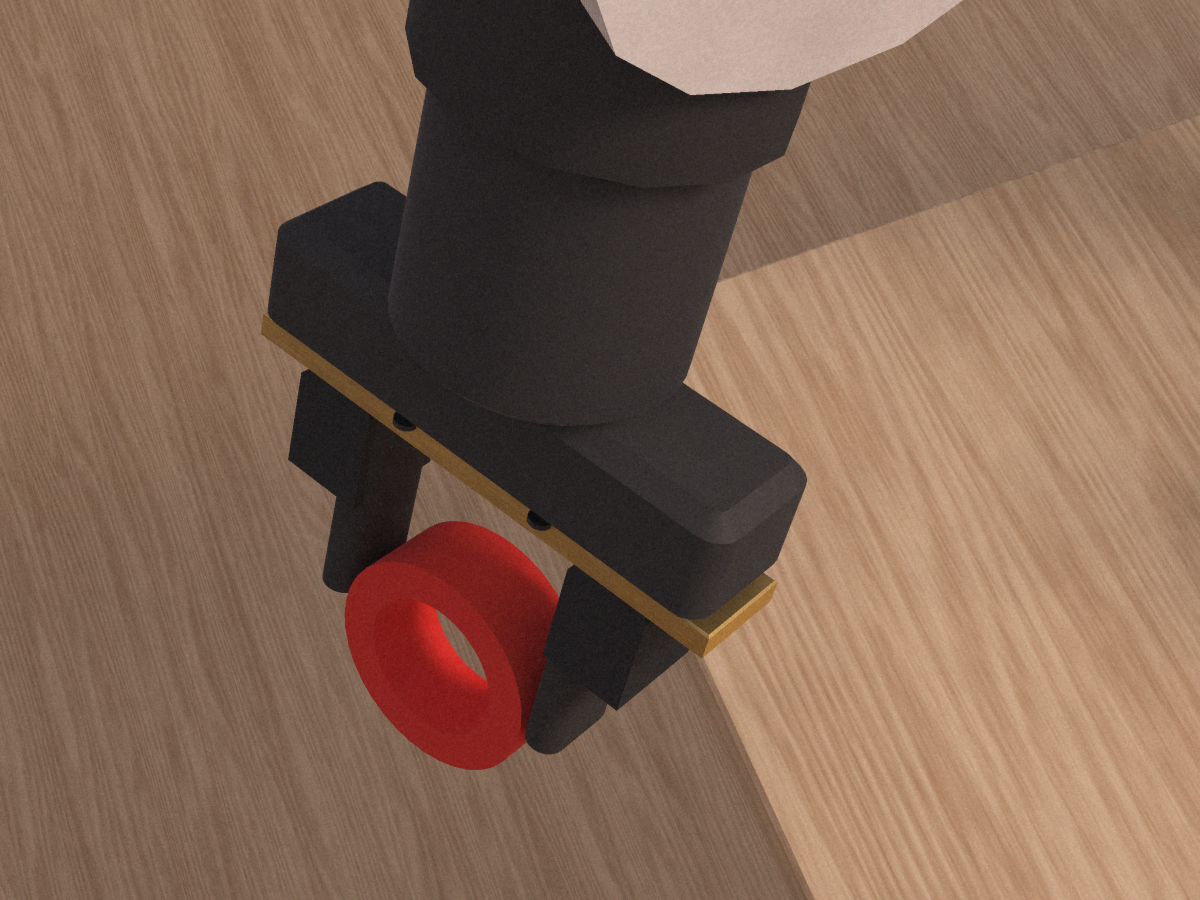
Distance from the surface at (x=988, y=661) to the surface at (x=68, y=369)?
About 1.2m.

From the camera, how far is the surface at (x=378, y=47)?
I'd estimate 1.9m.

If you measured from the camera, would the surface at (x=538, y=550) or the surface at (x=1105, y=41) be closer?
The closer one is the surface at (x=538, y=550).

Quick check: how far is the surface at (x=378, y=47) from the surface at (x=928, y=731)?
Estimated: 1.3m.

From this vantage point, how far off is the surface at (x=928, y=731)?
Its depth is about 0.7m.

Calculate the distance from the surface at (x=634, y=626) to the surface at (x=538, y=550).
Approximately 1.3m.

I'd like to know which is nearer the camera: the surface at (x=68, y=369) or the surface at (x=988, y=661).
The surface at (x=988, y=661) is nearer the lens.

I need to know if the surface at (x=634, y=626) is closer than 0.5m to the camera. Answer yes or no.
Yes

